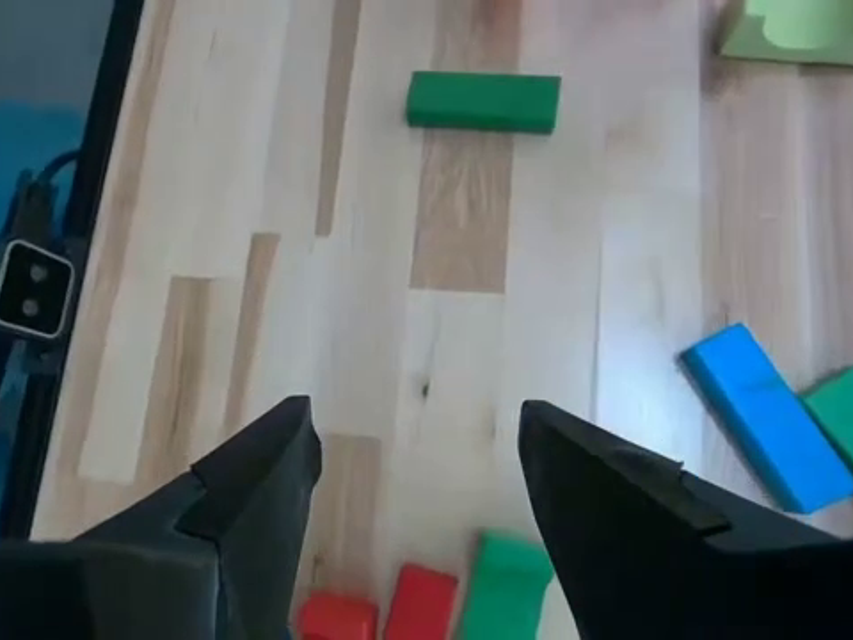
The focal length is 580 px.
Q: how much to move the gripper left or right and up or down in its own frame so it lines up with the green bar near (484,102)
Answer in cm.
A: To center the green bar near (484,102) on the tool axis, the gripper moves 4.8 cm right and 5.9 cm up.
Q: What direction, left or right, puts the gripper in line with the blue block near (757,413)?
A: For the blue block near (757,413), it's right.
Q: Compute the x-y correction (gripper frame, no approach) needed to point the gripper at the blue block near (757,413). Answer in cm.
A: The gripper should go 14.7 cm right and 5.8 cm down.
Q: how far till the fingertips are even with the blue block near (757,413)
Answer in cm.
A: Still 10.6 cm.
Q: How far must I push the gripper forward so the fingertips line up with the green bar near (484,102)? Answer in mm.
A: 209 mm along the approach axis.
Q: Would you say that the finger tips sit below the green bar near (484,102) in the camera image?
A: Yes.
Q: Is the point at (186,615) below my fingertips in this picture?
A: Yes.
